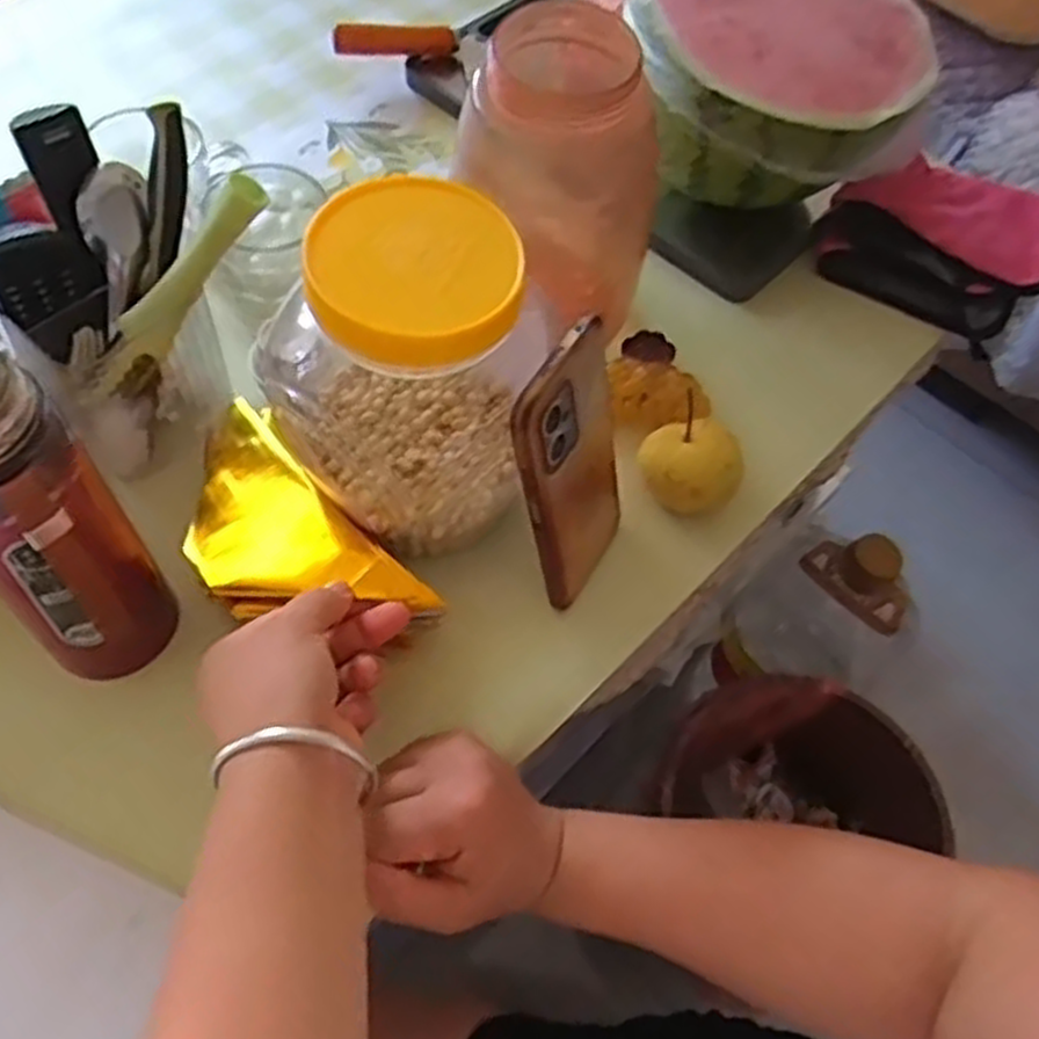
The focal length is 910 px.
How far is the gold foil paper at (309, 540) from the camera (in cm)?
49.9
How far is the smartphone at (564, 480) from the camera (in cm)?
46.7
